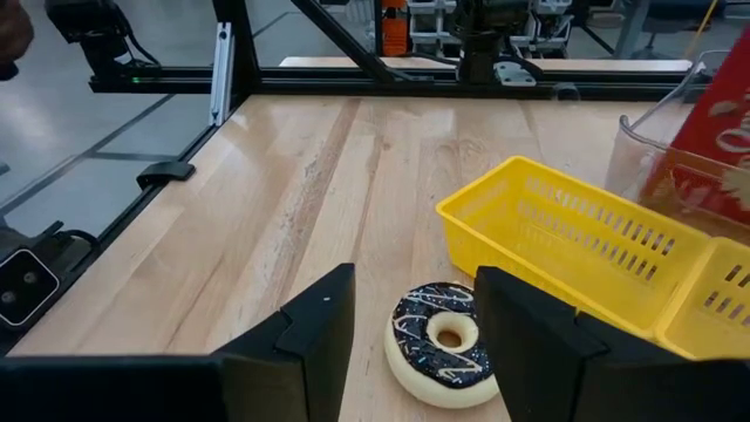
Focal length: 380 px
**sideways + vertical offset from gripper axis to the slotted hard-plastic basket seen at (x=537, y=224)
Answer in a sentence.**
The sideways and vertical offset from the gripper's axis to the slotted hard-plastic basket seen at (x=537, y=224) is 131 mm to the right and 71 mm down.

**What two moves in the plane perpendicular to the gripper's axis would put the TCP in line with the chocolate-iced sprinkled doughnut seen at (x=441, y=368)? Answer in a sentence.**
Before approaching the chocolate-iced sprinkled doughnut seen at (x=441, y=368), the arm must first move 26 mm to the right and 104 mm down.

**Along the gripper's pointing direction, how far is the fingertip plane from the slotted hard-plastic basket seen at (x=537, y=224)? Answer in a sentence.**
In the gripper's forward direction, the gap from the tips to the slotted hard-plastic basket seen at (x=537, y=224) measures 214 mm.

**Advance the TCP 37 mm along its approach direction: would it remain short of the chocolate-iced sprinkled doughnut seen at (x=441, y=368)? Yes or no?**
yes

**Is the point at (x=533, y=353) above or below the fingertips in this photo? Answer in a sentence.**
The point at (x=533, y=353) appears below the fingertips in the photo.

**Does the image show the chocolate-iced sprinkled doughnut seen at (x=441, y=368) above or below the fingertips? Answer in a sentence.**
In the image, the chocolate-iced sprinkled doughnut seen at (x=441, y=368) is below the fingertips.

